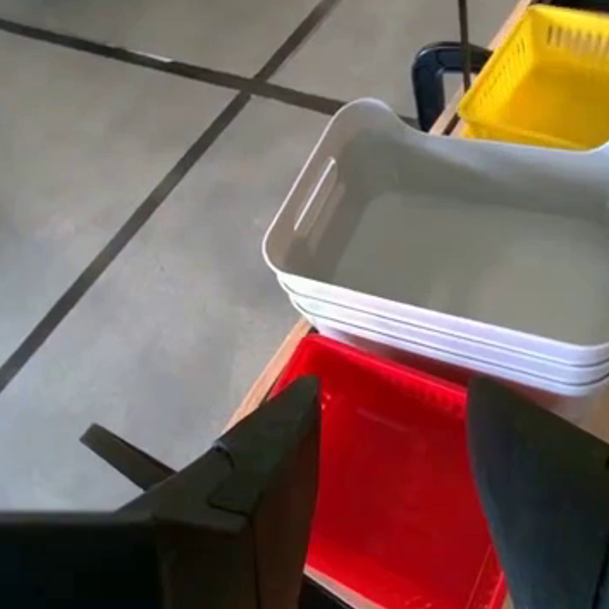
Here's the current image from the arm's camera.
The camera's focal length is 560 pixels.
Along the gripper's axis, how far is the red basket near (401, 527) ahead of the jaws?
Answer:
About 20 cm.
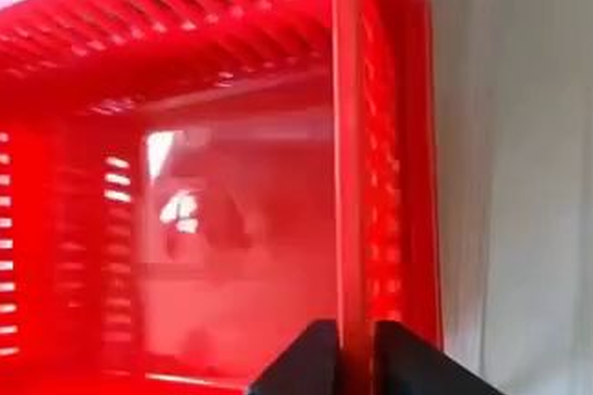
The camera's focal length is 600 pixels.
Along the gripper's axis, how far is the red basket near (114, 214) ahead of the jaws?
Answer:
About 17 cm.
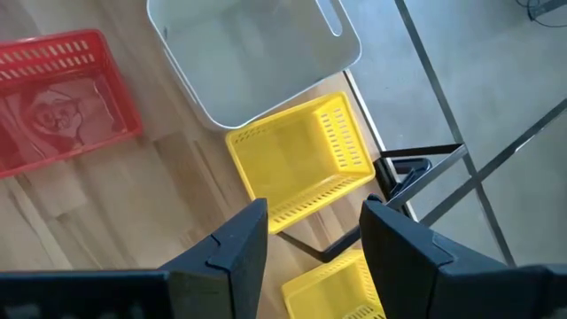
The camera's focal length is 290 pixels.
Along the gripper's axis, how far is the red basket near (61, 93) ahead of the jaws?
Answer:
About 23 cm.
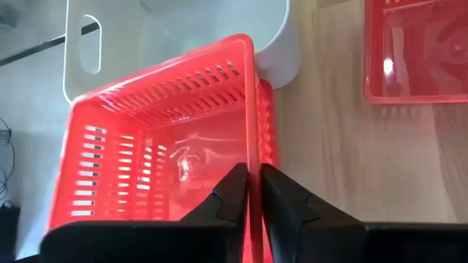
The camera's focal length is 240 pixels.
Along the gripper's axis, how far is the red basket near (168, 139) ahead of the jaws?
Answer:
About 10 cm.
